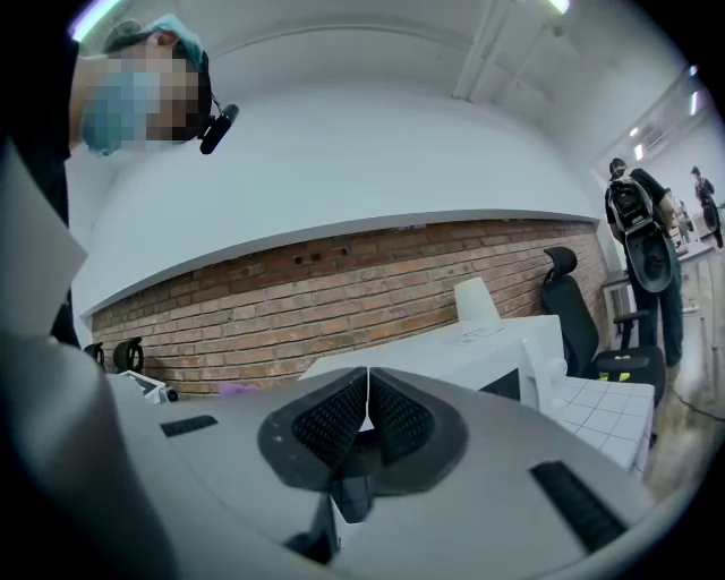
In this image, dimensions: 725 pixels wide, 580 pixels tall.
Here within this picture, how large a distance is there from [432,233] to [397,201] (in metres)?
0.25

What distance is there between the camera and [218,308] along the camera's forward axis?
0.61m

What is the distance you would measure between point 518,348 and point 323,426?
24.5 centimetres

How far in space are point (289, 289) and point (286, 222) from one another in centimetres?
26.0

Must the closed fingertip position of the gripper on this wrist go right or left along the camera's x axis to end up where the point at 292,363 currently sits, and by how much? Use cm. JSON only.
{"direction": "left", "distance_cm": 27.6}

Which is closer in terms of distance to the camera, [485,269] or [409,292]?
[409,292]

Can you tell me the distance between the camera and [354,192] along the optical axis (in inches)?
24.22

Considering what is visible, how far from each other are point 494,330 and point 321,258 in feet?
2.07

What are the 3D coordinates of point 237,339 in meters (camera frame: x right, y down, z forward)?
(-0.534, 0.227, 0.587)

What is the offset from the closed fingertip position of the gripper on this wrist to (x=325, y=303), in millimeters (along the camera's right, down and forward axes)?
(-155, 21, 548)

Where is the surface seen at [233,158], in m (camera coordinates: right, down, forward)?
(-0.687, -0.650, 0.628)

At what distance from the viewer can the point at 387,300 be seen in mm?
676

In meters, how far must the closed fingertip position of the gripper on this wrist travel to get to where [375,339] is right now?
0.56

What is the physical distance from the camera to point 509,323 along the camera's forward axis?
26.1 cm

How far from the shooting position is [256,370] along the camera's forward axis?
0.57 meters

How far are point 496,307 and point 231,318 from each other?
1199mm

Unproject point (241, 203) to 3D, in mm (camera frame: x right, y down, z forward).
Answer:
(-512, -330, 570)

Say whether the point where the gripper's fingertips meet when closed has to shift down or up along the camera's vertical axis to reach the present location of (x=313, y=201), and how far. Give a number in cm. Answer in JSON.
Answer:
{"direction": "up", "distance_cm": 36.5}

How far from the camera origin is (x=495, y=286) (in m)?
0.73

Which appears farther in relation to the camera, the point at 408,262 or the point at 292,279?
the point at 408,262

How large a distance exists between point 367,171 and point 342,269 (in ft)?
1.40

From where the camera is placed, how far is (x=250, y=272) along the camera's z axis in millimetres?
654

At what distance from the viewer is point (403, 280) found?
70.1 cm

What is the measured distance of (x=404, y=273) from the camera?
70.8 centimetres

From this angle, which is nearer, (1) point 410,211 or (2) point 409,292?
(1) point 410,211
